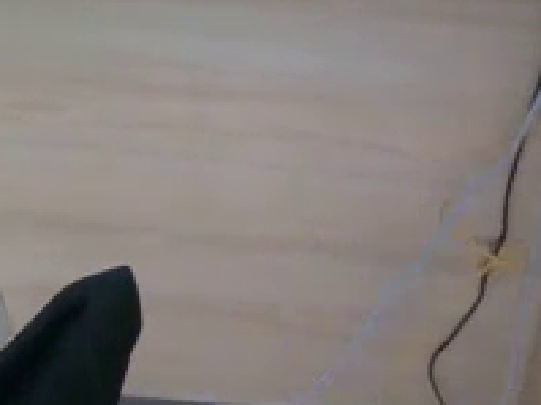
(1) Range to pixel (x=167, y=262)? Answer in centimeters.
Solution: It's roughly 113.3 centimeters from the lens.
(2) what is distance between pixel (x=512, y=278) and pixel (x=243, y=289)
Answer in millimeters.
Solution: I'd say 326 millimeters.
